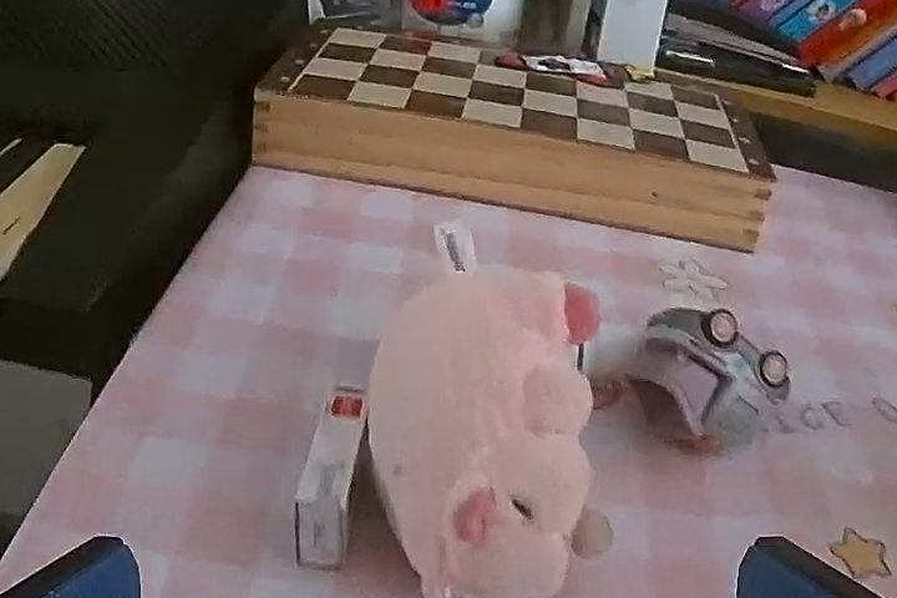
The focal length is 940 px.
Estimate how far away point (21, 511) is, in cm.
103.1
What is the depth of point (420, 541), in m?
0.263
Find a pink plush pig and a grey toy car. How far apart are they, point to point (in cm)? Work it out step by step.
Pink plush pig: at (482, 456), depth ≈ 26.5 cm
Grey toy car: at (707, 388), depth ≈ 33.5 cm
Offset in the image plane ≈ 8.8 cm
Depth offset = 33.5 - 26.5 = 7.0 cm
Distance = sqrt(offset in the image plane^2 + depth offset^2) = sqrt(8.8^2 + 7.0^2) = 11.2 cm
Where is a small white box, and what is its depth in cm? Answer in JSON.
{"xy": [333, 481], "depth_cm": 27.9}
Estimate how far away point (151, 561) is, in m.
0.280
